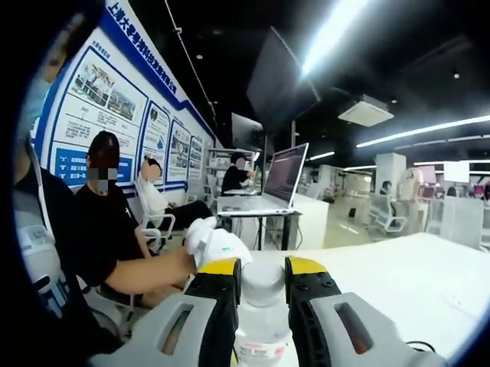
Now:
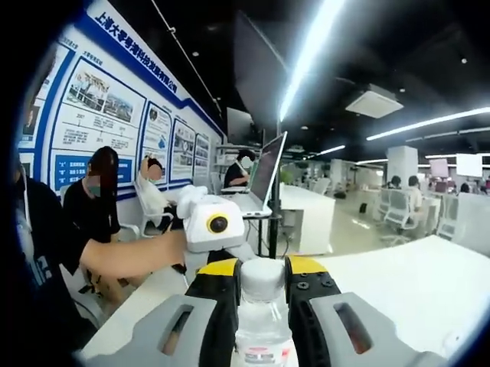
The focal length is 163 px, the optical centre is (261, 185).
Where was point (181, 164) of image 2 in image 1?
[176, 166]
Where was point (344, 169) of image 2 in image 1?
[333, 175]
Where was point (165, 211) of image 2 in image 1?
[166, 212]
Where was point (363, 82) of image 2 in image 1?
[357, 93]
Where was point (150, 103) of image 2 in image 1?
[151, 103]
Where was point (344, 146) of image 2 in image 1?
[333, 152]
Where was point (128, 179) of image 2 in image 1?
[127, 178]
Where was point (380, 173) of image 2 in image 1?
[369, 179]
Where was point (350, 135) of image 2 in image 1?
[340, 142]
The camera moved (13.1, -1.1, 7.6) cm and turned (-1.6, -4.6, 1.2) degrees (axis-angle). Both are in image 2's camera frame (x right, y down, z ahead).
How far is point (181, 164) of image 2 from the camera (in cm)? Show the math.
In image 1: (176, 166)
Lens distortion: too large to triangulate
Depth: about 265.8 cm
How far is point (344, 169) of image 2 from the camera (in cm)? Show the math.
In image 1: (333, 175)
Lens distortion: too large to triangulate
Depth: about 455.6 cm
